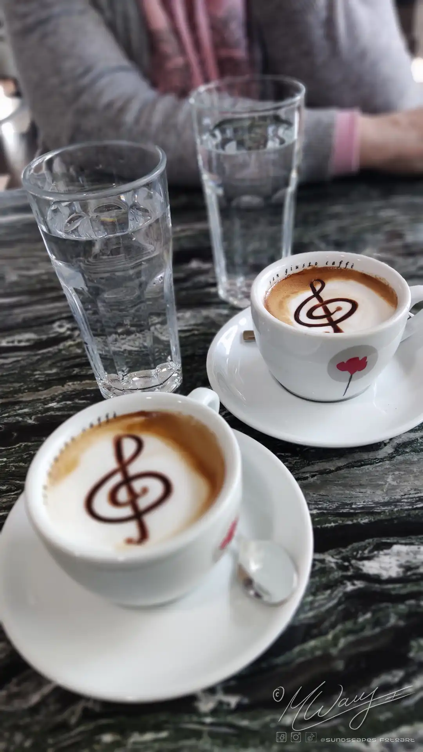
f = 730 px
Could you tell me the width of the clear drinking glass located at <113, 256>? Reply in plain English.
About 6.7 centimetres, judging by the image.
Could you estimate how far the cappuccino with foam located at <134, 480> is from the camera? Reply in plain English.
The camera is 30.8 centimetres from the cappuccino with foam located at <134, 480>.
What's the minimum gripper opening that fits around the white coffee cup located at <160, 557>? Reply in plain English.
Roughly 9.2 centimetres.
